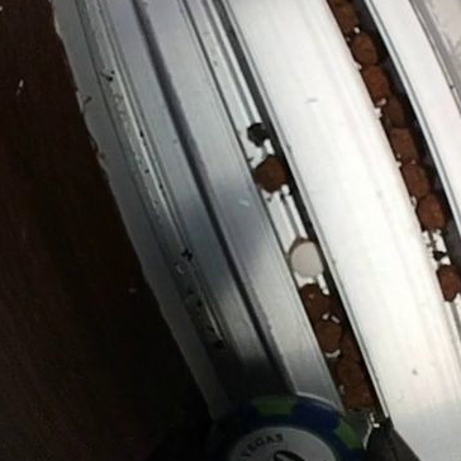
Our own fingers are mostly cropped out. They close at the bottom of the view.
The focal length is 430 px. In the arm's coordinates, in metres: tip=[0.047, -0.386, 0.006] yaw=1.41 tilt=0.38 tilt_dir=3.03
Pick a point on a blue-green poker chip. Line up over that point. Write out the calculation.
Blue-green poker chip: pixel (284, 454)
Going straight down, the gripper lands at: (284, 447)
Gap right in the picture ≈ -0.001 m
Gap up in the picture ≈ 0.004 m
Picture right, in the arm's axes = (cos(yaw), sin(yaw)) = (cos(1.41), sin(1.41)) = (0.160, 0.987)
Picture up, in the arm's axes = (-sin(yaw), cos(yaw)) = (-0.987, 0.160)
Move = gap right × picture right + gap up × picture up = -0.001 × (0.160, 0.987) + 0.004 × (-0.987, 0.160) = (-0.004, 0.000) m
Goal = tip + move = (0.047, -0.386) + (-0.004, 0.000) = (0.043, -0.386) m
Length of the move = √((-0.004)² + 0.000²) = 0.004 m
Lined up before the move (within 0.02 m)? 0.004 < 0.02, so yes
